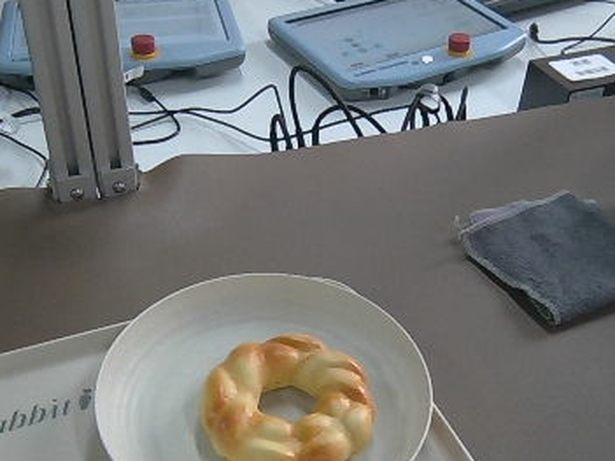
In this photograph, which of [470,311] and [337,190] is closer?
[470,311]

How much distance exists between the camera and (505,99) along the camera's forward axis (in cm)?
104.1

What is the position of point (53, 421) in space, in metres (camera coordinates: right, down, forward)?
(-0.151, 0.114, 0.486)

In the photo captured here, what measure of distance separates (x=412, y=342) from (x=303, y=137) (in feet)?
1.29

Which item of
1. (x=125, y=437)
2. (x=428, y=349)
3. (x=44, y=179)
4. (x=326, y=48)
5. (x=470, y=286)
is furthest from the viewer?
(x=326, y=48)

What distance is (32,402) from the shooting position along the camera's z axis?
1.634ft

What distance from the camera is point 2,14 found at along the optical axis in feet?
3.65

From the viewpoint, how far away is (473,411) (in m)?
0.51

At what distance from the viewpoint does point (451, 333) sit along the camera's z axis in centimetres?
56.1

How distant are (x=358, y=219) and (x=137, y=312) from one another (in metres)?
0.20

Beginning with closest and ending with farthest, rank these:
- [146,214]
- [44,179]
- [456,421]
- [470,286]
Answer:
[456,421]
[470,286]
[146,214]
[44,179]

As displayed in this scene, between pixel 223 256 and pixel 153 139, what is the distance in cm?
36.1

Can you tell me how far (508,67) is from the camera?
43.32 inches

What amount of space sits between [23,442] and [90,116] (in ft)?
0.84

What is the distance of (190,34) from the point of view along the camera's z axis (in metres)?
1.08

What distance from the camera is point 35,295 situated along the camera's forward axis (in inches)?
22.72

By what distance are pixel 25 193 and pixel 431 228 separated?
0.33 metres

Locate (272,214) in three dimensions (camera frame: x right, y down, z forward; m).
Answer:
(-0.028, -0.012, 0.662)

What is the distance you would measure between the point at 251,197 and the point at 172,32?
479mm

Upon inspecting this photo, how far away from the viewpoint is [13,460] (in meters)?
0.46

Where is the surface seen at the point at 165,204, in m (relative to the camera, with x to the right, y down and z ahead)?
(-0.114, -0.021, 0.666)

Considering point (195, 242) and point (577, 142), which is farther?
point (577, 142)
